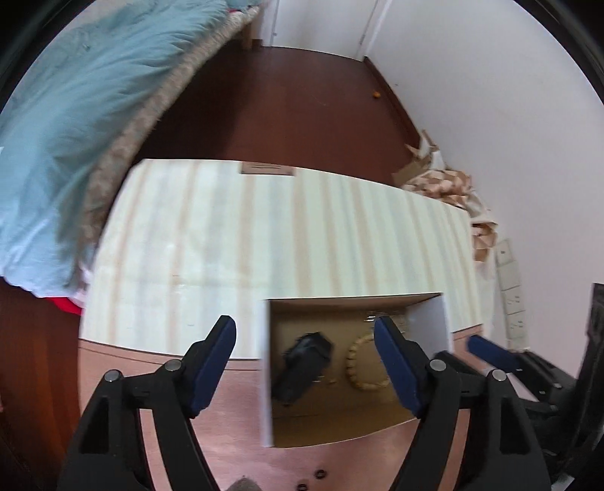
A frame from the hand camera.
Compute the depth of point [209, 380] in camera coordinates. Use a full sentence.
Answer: The camera is separated from point [209, 380] by 7.5 centimetres.
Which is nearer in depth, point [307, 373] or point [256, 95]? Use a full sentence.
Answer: The nearer to the camera, of point [307, 373] and point [256, 95], is point [307, 373].
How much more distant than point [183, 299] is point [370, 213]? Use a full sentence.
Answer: The difference in camera distance, point [370, 213] minus point [183, 299], is 8.6 centimetres.
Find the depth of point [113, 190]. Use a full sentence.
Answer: The camera is separated from point [113, 190] by 30.6 centimetres.
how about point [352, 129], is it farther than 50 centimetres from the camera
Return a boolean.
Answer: true
